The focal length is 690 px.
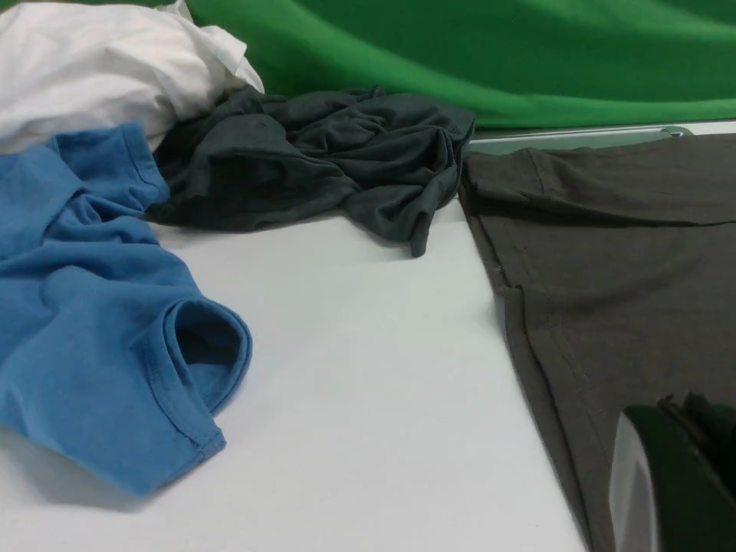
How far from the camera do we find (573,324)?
396 mm

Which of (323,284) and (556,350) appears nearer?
(556,350)

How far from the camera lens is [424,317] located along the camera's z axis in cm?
41.3

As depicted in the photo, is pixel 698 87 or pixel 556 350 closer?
pixel 556 350

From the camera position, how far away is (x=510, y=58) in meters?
0.619

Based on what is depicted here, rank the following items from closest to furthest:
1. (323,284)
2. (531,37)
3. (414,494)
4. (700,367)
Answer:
(414,494) < (700,367) < (323,284) < (531,37)

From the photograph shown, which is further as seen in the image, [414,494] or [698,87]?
[698,87]

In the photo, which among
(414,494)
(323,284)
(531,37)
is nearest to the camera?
(414,494)

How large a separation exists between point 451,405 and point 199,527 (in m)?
0.131

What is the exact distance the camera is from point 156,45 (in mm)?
530

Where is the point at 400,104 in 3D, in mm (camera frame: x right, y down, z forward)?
(26, -138, 557)

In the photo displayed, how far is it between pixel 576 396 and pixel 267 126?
0.306 m

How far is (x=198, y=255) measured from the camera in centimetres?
49.1

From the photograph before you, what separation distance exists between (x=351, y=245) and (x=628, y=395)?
8.65 inches

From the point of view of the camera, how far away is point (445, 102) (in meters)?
0.632

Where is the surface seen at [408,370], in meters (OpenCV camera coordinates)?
(0.022, 0.051, 0.374)

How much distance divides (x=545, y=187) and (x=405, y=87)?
163 mm

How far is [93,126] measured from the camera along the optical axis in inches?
20.18

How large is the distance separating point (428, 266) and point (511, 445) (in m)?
0.164

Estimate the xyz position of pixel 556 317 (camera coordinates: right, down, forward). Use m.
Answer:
(0.112, 0.025, 0.403)

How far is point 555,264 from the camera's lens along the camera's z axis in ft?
1.478

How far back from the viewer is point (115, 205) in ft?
1.521

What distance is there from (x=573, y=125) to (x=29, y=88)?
1.489 ft
